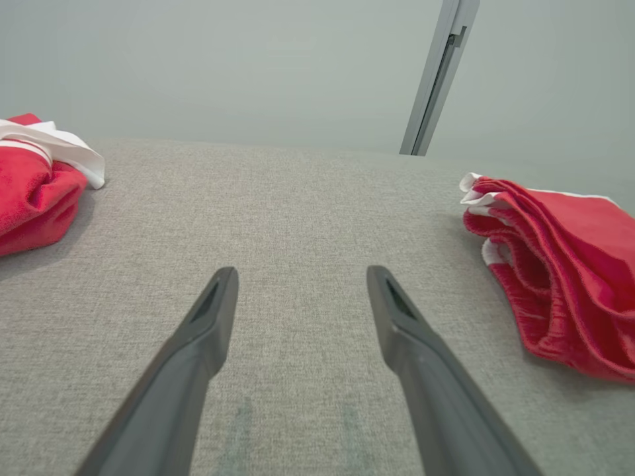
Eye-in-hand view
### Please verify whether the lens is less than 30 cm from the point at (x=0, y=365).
Yes.

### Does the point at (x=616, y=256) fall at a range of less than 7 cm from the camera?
No.

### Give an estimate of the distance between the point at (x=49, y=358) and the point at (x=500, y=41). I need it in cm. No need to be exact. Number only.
78

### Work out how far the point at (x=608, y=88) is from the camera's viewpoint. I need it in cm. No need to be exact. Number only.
66

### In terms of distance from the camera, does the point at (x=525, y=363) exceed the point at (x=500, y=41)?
No.

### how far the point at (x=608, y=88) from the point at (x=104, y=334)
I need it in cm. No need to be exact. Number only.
95

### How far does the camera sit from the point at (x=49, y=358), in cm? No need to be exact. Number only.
15

